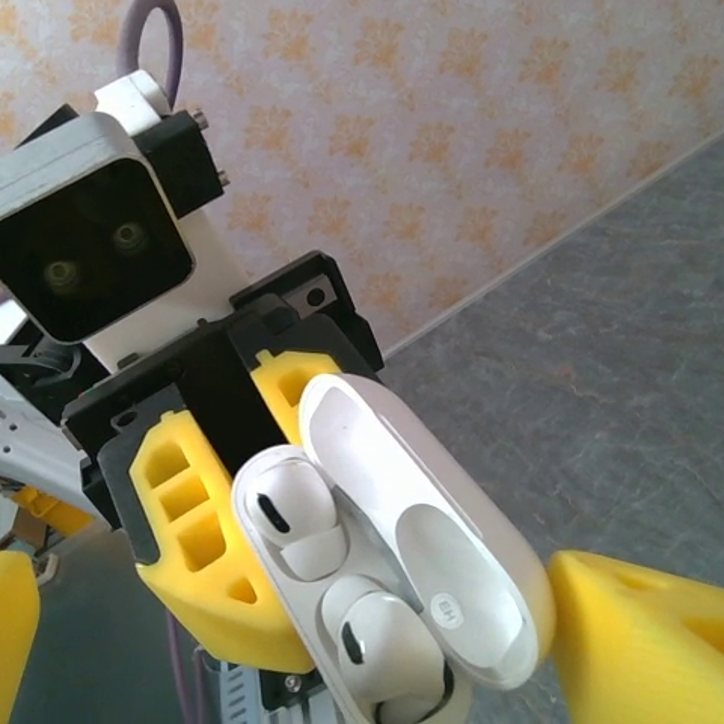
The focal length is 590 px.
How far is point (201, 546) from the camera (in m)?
0.128
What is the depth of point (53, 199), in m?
0.122
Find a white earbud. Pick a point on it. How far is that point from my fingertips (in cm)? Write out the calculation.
Where the fingertips would meet: pixel (287, 578), depth ≈ 9.3 cm
White earbud: pixel (290, 506), depth ≈ 10.5 cm
Forward = object depth − fingertip depth = 10.5 − 9.3 = 1.2 cm
Right of the fingertips ≈ 0.1 cm
Down from the fingertips ≈ -0.9 cm
Distance = √(forward² + right² + down²) = √(1.2² + 0.1² + (-0.9)²) = 1.5 cm
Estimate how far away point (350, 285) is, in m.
0.752
